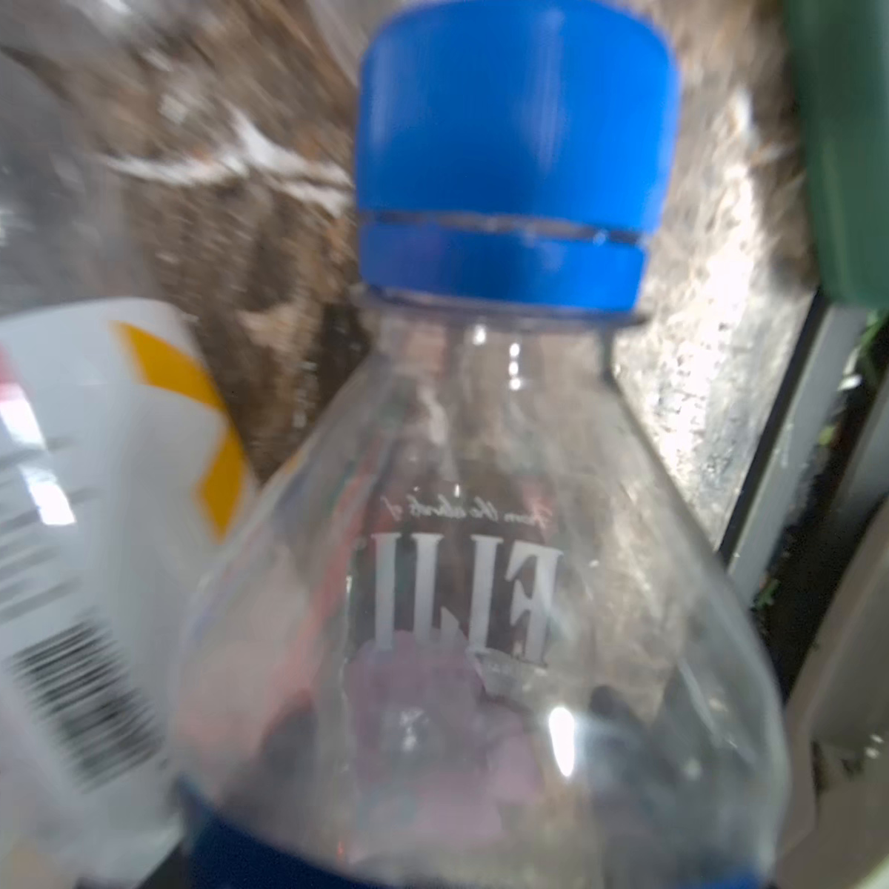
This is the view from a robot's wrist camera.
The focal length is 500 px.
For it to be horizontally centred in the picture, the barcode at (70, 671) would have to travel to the right.
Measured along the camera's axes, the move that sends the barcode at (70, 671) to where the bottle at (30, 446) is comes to 0 cm left, 4 cm up and 0 cm back.
